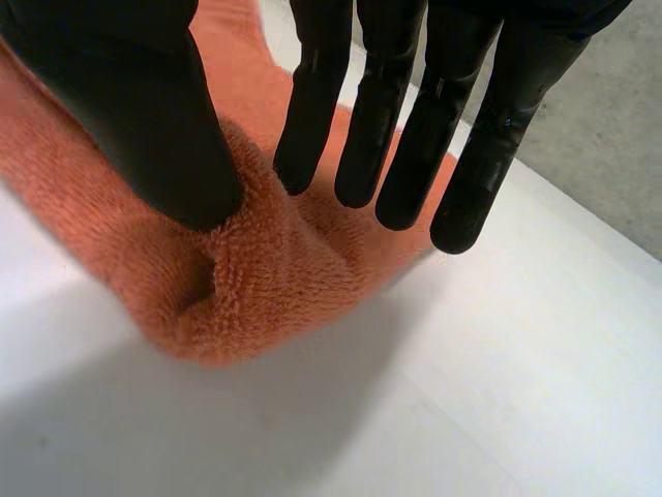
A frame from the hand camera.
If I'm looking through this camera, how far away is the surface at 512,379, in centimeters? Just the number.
18.1

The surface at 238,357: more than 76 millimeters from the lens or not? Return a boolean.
True

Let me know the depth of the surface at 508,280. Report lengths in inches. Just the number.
9.8

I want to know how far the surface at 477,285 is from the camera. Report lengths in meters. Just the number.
0.226

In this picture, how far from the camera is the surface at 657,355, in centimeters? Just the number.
27.8

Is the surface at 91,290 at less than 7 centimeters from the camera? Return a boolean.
False

